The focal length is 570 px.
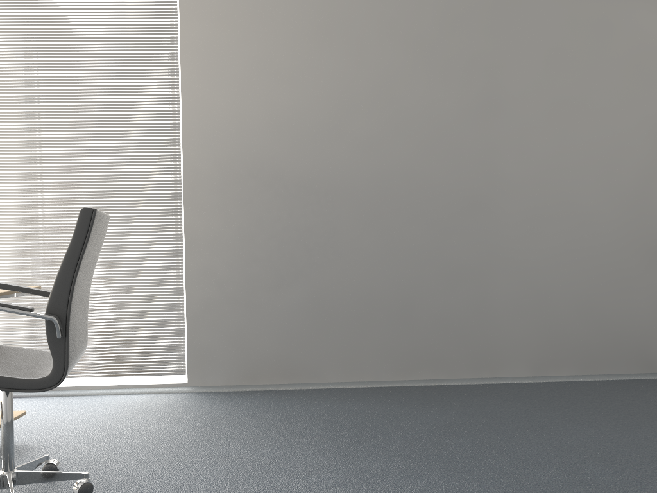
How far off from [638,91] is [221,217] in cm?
276

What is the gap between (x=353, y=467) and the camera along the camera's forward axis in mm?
2303

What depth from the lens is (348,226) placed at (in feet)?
11.7

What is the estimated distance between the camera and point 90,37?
356cm

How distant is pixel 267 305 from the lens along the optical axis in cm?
355

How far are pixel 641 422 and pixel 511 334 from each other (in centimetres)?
96

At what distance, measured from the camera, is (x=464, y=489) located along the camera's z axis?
208 cm

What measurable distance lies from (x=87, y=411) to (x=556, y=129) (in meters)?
3.27

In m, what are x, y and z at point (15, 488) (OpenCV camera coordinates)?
(-1.19, 0.92, 2.17)

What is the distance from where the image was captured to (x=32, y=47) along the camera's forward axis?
3545 millimetres

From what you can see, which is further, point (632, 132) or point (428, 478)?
point (632, 132)

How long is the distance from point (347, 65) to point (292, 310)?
5.14 feet

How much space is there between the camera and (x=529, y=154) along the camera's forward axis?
3602 mm

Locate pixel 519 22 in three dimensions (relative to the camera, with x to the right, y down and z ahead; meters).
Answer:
(1.20, -1.41, 3.59)

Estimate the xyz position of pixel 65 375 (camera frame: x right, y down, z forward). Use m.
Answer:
(-0.86, 0.42, 1.86)

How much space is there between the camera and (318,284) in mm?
3559

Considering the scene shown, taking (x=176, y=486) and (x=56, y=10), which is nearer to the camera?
(x=176, y=486)

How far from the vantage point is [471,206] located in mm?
3592

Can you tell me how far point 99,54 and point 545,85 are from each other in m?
2.81

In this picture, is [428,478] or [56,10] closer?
[428,478]

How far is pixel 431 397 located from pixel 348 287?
0.82 m
